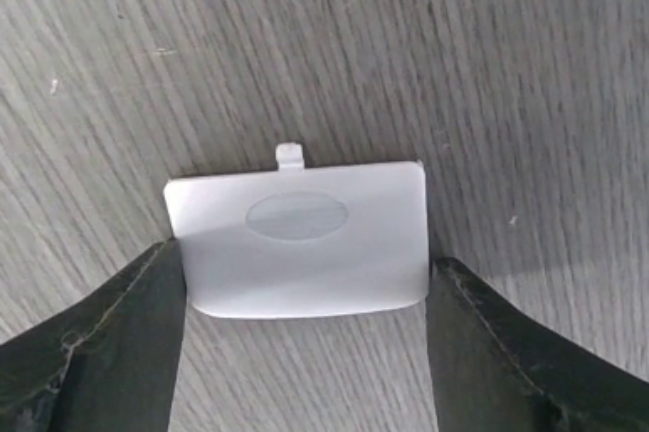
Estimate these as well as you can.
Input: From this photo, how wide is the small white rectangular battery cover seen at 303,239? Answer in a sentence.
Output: I'd put it at 48 mm.
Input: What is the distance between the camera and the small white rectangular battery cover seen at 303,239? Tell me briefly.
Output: 141 mm or so.
